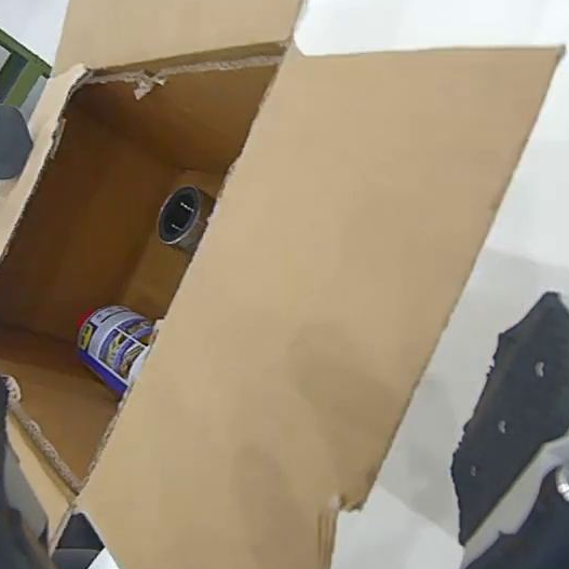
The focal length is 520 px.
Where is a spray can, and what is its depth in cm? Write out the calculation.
Pixel: (116, 337)
Opposite edges: (95, 373), (131, 310)
Apparent size = sqrt((131 - 95)^2 + (373 - 310)^2) = 73 px
True size ≈ 5.8 cm
Depth = focal length * true size / apparent size = 520 * 5.8 / 73 = 41.3 cm
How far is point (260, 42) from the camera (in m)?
0.244
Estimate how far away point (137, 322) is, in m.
0.417
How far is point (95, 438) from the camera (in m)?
0.318
